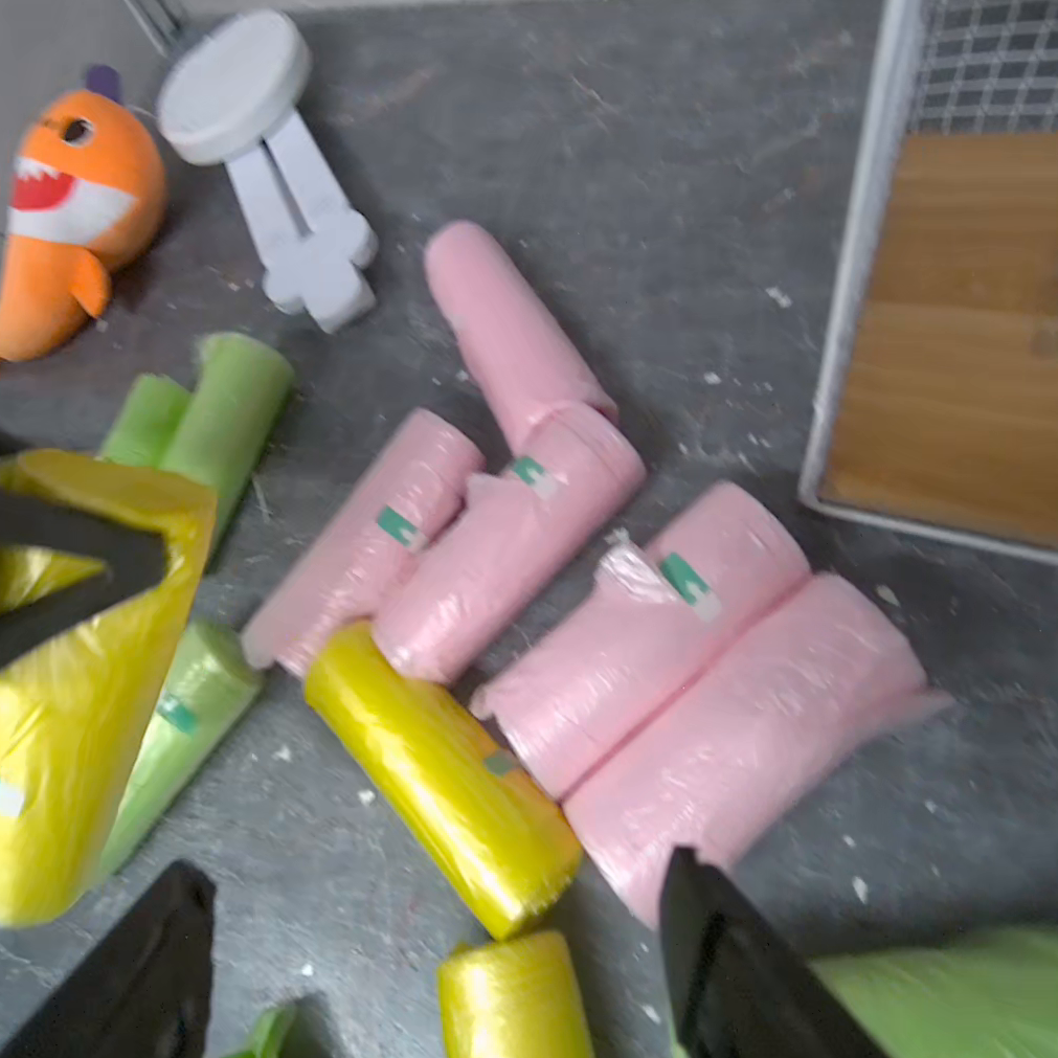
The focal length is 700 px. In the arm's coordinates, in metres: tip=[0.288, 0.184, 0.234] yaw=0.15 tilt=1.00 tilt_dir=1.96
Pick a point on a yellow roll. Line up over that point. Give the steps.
Yellow roll: pixel (482, 818)
Where the gripper would land: (634, 895)
Gap right in the image ≈ -0.053 m
Gap up in the image ≈ 0.023 m
Image right, in the arm's axes = (cos(yaw), sin(yaw)) = (cos(0.15), sin(0.15)) = (0.989, 0.149)
Image up, in the arm's axes = (-sin(yaw), cos(yaw)) = (-0.149, 0.989)
Move = gap right * image right + gap up * image up = -0.053 * (0.989, 0.149) + 0.023 * (-0.149, 0.989) = (-0.056, 0.015) m
Goal = tip + move = (0.288, 0.184) + (-0.056, 0.015) = (0.232, 0.199) m
Distance to move = sqrt((-0.056)^2 + 0.015^2) = 0.058 m
Lined up to begin with (within 0.02 m)? 0.058 >= 0.02, so no
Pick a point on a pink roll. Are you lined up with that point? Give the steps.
Pink roll: pixel (545, 504)
Where the gripper would land: (634, 895)
Gap right in the image ≈ -0.021 m
Gap up in the image ≈ 0.140 m
Image right, in the arm's axes = (cos(yaw), sin(yaw)) = (cos(0.15), sin(0.15)) = (0.989, 0.149)
Image up, in the arm's axes = (-sin(yaw), cos(yaw)) = (-0.149, 0.989)
Move = gap right * image right + gap up * image up = -0.021 * (0.989, 0.149) + 0.140 * (-0.149, 0.989) = (-0.042, 0.135) m
Goal = tip + move = (0.288, 0.184) + (-0.042, 0.135) = (0.246, 0.319) m
Distance to move = sqrt((-0.042)^2 + 0.135^2) = 0.141 m
Lined up (within 0.02 m)? 0.141 >= 0.02, so no
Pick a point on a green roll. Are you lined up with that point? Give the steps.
Green roll: pixel (210, 683)
Where the gripper would land: (634, 895)
Gap right in the image ≈ -0.193 m
Gap up in the image ≈ 0.083 m
Image right, in the arm's axes = (cos(yaw), sin(yaw)) = (cos(0.15), sin(0.15)) = (0.989, 0.149)
Image up, in the arm's axes = (-sin(yaw), cos(yaw)) = (-0.149, 0.989)
Move = gap right * image right + gap up * image up = -0.193 * (0.989, 0.149) + 0.083 * (-0.149, 0.989) = (-0.203, 0.053) m
Goal = tip + move = (0.288, 0.184) + (-0.203, 0.053) = (0.085, 0.237) m
Distance to move = sqrt((-0.203)^2 + 0.053^2) = 0.210 m
Lined up (within 0.02 m)? 0.210 >= 0.02, so no
